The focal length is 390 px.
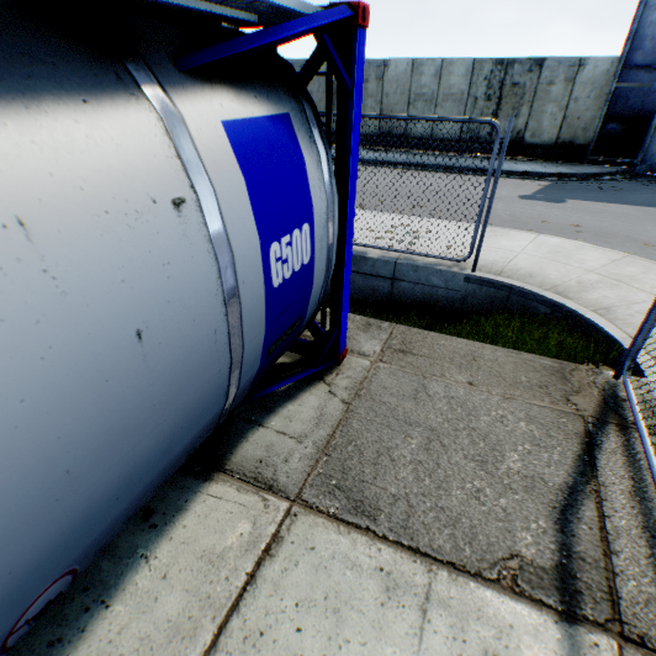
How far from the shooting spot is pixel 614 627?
223cm

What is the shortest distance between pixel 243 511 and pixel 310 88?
20.6 metres

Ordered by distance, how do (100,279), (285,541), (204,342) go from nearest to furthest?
1. (100,279)
2. (204,342)
3. (285,541)

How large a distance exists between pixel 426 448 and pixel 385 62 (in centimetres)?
1882

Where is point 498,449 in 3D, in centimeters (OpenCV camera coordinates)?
(145, 104, 335)

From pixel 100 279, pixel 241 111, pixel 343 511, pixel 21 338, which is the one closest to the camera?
pixel 21 338

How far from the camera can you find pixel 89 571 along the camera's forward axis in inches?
92.8

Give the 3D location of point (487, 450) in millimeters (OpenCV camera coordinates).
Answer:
(1349, 1047, 3336)

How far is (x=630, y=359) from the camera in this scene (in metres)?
3.99

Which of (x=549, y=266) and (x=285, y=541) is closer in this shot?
(x=285, y=541)

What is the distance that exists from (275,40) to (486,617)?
3.55 meters

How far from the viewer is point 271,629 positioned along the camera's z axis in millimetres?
2134

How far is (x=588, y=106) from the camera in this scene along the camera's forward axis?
15651 millimetres

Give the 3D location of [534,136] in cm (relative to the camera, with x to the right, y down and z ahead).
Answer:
(832, -770, 1669)

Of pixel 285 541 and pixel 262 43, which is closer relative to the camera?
pixel 262 43

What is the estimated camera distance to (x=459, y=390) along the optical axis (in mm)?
4016

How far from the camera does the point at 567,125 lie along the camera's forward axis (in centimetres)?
1614

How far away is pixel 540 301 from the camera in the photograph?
6.03 metres

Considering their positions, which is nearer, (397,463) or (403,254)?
(397,463)

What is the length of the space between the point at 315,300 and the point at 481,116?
17277 millimetres

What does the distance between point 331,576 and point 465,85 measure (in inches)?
755

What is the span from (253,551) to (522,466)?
2.21m

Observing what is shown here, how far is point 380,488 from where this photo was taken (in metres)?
2.97
